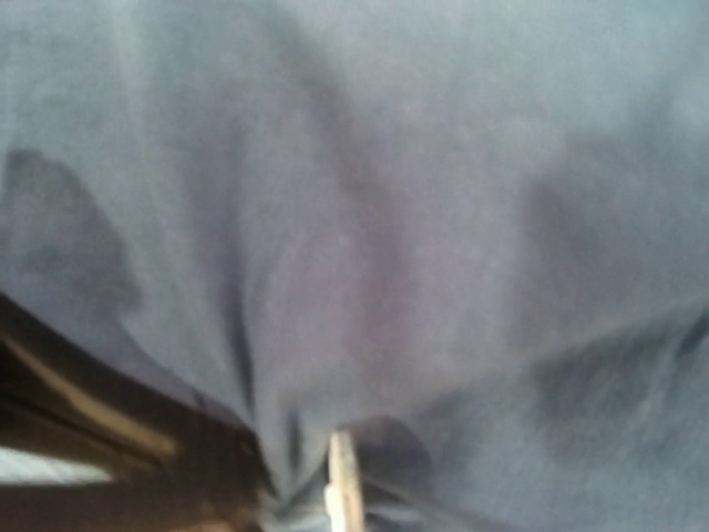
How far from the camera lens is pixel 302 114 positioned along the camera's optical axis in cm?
10.5

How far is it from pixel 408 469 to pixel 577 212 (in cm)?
5.8

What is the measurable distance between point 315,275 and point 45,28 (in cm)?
8.6

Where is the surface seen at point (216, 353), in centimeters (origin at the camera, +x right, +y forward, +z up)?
(-2.6, 10.9, -1.7)

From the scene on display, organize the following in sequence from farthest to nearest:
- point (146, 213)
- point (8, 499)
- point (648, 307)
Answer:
1. point (146, 213)
2. point (648, 307)
3. point (8, 499)

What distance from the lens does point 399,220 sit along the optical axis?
103 mm

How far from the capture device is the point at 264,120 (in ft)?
0.352

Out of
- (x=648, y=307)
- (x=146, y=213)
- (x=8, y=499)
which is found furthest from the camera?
(x=146, y=213)

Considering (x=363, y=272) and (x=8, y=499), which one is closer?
(x=8, y=499)

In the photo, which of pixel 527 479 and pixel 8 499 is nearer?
pixel 8 499

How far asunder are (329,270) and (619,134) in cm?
5.8

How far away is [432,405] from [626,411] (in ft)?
0.122

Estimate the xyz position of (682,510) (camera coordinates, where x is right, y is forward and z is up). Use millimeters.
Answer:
(65, 96, -48)

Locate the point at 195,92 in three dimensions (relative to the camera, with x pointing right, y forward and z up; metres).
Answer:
(-0.031, 0.109, 0.035)

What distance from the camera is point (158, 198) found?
11.3 cm

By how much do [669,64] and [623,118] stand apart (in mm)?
12

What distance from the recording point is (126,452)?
0.325 ft

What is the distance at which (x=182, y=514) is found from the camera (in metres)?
0.083

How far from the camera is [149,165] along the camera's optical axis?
11.3 centimetres

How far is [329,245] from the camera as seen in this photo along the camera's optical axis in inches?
4.18

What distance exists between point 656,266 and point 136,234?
10.2 centimetres

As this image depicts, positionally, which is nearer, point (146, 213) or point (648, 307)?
point (648, 307)

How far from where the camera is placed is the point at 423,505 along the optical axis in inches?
4.31
